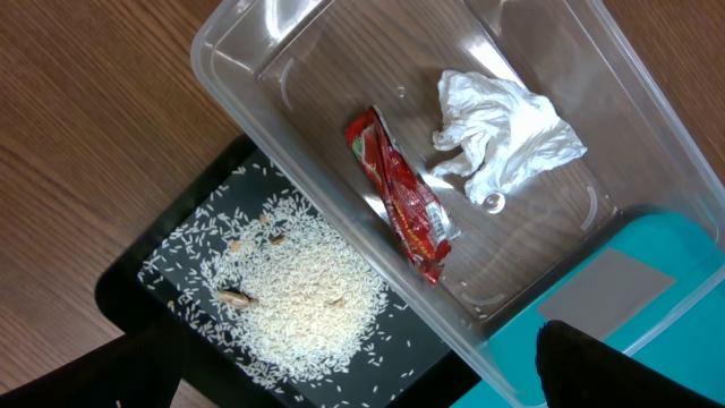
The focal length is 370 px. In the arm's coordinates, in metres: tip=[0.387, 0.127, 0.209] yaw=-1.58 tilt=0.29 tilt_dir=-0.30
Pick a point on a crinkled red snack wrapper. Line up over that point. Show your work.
Crinkled red snack wrapper: pixel (421, 224)
Going straight down, the gripper lands at: (345, 224)
Offset right in the image ≈ 0.061 m
Offset up in the image ≈ -0.017 m
Image right, in the arm's axes = (cos(yaw), sin(yaw)) = (cos(-1.58), sin(-1.58)) = (-0.009, -1.000)
Image up, in the arm's axes = (-sin(yaw), cos(yaw)) = (1.000, -0.009)
Move = offset right × image right + offset up × image up = 0.061 × (-0.009, -1.000) + (-0.017) × (1.000, -0.009) = (-0.018, -0.061) m
New position = tip + move = (0.387, 0.127) + (-0.018, -0.061) = (0.369, 0.066) m
Distance to move = √((-0.018)² + (-0.061)²) = 0.064 m
Lined up before moving (within 0.02 m)? 0.064 ≥ 0.02, so no
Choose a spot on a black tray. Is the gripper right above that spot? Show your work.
Black tray: pixel (131, 300)
Going straight down, the gripper lands at: (345, 224)
Offset right in the image ≈ -0.171 m
Offset up in the image ≈ -0.081 m
Image right, in the arm's axes = (cos(yaw), sin(yaw)) = (cos(-1.58), sin(-1.58)) = (-0.009, -1.000)
Image up, in the arm's axes = (-sin(yaw), cos(yaw)) = (1.000, -0.009)
Move = offset right × image right + offset up × image up = -0.171 × (-0.009, -1.000) + (-0.081) × (1.000, -0.009) = (-0.079, 0.172) m
New position = tip + move = (0.387, 0.127) + (-0.079, 0.172) = (0.308, 0.299) m
Distance to move = √((-0.079)² + 0.172²) = 0.189 m
Lined up (within 0.02 m)? 0.189 ≥ 0.02, so no
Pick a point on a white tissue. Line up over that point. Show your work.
White tissue: pixel (510, 130)
Going straight down, the gripper lands at: (345, 224)
Offset right in the image ≈ 0.111 m
Offset up in the image ≈ 0.055 m
Image right, in the arm's axes = (cos(yaw), sin(yaw)) = (cos(-1.58), sin(-1.58)) = (-0.009, -1.000)
Image up, in the arm's axes = (-sin(yaw), cos(yaw)) = (1.000, -0.009)
Move = offset right × image right + offset up × image up = 0.111 × (-0.009, -1.000) + 0.055 × (1.000, -0.009) = (0.054, -0.111) m
New position = tip + move = (0.387, 0.127) + (0.054, -0.111) = (0.441, 0.016) m
Distance to move = √(0.054² + (-0.111)²) = 0.123 m
Lined up before moving (within 0.02 m)? 0.123 ≥ 0.02, so no
